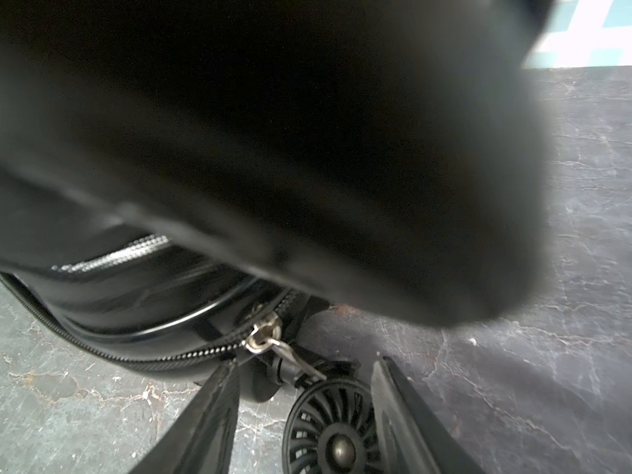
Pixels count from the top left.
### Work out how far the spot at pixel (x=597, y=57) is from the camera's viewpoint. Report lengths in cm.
33.7

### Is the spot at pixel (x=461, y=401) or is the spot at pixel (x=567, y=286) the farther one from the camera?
spot at pixel (x=567, y=286)

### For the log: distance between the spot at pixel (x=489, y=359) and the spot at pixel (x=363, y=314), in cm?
7.5

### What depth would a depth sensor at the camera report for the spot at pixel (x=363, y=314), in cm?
19.1

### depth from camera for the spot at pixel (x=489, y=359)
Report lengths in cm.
15.9

